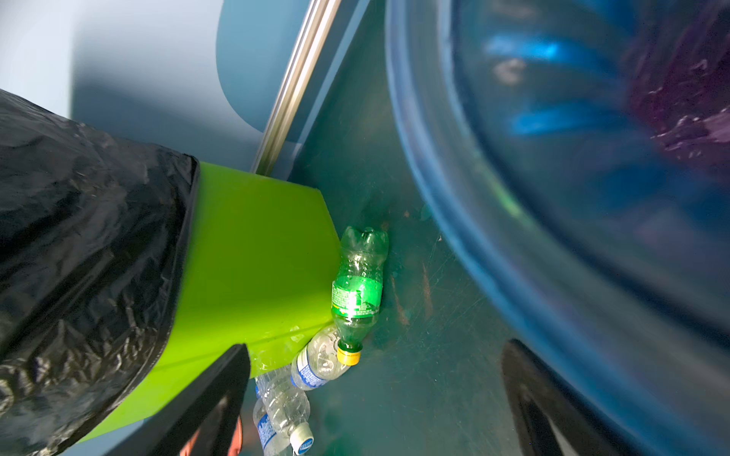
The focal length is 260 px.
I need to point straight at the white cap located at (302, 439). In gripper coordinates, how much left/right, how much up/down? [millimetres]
93 left, then 373 down
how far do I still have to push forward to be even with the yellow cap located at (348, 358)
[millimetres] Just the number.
142
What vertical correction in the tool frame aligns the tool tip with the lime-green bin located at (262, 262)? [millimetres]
102 down
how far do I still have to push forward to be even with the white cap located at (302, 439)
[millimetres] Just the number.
137
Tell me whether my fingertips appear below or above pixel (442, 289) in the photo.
Below.
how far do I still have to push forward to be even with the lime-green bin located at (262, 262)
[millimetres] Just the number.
188
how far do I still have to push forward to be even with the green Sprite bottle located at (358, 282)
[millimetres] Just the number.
171
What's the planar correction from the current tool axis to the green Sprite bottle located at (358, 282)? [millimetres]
6 left, then 118 down
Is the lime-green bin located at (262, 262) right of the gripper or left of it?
left
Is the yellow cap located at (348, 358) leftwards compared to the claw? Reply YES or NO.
YES.
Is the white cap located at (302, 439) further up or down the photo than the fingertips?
Down.
